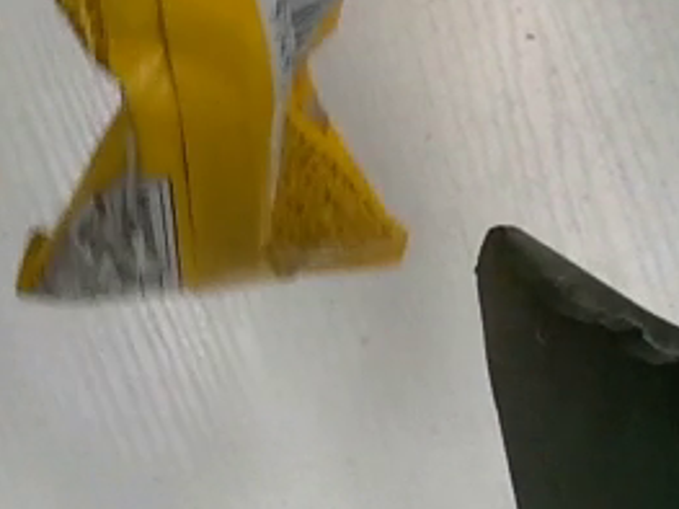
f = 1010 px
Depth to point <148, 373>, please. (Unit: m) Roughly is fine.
Around 0.27 meters
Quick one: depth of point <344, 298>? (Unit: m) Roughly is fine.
Around 0.26 meters
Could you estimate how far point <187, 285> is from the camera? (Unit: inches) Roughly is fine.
Around 6 inches
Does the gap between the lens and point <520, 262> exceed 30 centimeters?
No
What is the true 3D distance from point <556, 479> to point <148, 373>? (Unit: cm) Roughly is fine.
Around 17 centimeters
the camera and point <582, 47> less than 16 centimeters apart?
No
